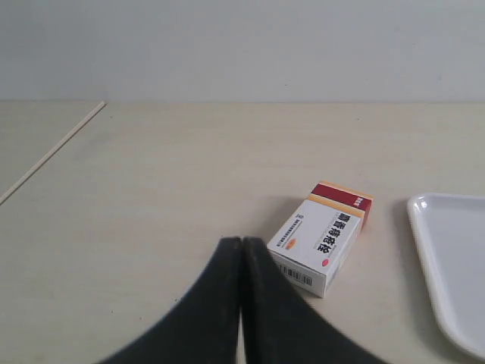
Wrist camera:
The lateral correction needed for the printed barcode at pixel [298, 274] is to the right.
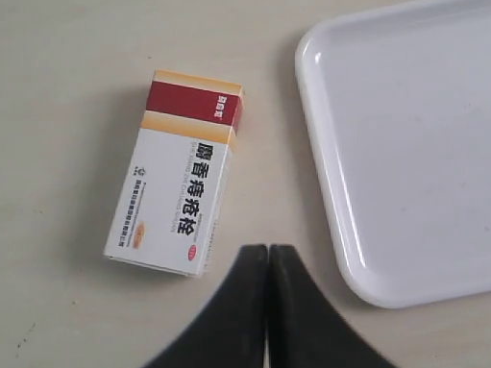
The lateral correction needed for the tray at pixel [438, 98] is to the right.
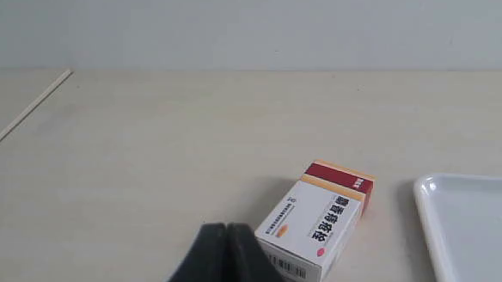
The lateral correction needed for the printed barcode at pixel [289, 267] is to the right.
